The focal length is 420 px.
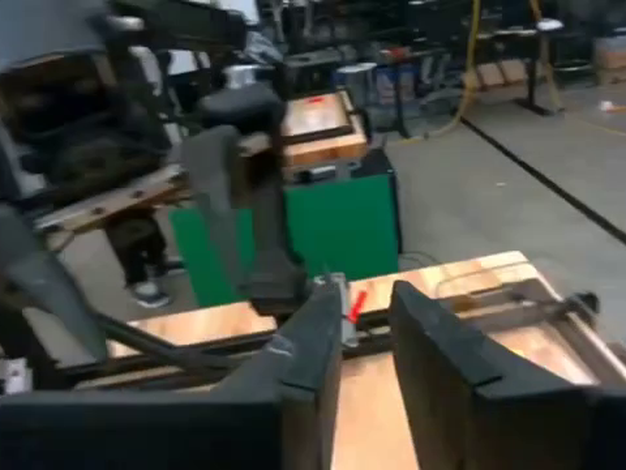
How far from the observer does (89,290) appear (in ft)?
8.238

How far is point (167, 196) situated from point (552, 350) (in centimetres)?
53.6

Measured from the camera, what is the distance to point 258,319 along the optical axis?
730 mm

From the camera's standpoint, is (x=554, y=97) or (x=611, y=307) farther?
(x=554, y=97)

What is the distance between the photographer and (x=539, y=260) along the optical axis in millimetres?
2042

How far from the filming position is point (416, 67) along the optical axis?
434.7cm

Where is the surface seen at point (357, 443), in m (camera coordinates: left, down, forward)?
(-0.053, 0.242, 0.492)

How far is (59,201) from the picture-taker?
8.04 inches

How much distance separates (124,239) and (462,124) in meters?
4.420

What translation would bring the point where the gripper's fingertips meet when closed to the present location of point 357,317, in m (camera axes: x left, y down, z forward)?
(-0.054, 0.109, 0.540)

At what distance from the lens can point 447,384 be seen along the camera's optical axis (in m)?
0.069

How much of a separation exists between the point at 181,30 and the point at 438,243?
2191mm

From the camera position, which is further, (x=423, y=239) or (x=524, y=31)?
(x=524, y=31)

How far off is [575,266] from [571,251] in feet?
0.447

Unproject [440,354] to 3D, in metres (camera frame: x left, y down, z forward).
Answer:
(-0.022, 0.020, 0.071)

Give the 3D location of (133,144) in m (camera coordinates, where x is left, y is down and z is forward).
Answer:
(0.086, -0.044, 0.208)

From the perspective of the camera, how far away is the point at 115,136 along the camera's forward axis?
0.666 feet

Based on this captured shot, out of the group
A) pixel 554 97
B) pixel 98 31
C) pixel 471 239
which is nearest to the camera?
pixel 98 31

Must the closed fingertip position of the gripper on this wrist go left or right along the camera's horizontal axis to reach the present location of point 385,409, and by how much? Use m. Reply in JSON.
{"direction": "right", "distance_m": 0.075}

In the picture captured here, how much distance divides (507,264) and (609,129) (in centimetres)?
347.0

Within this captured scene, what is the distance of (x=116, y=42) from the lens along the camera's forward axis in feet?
0.598

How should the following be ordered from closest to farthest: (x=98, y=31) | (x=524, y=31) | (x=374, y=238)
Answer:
(x=98, y=31) → (x=374, y=238) → (x=524, y=31)

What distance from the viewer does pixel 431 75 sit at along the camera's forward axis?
4494mm

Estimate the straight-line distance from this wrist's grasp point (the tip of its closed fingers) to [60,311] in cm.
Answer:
13.2

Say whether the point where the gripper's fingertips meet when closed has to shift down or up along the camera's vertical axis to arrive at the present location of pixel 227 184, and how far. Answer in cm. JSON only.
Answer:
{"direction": "up", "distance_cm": 4.1}

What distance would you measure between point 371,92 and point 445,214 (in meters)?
2.057

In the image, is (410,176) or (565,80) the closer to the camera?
(410,176)
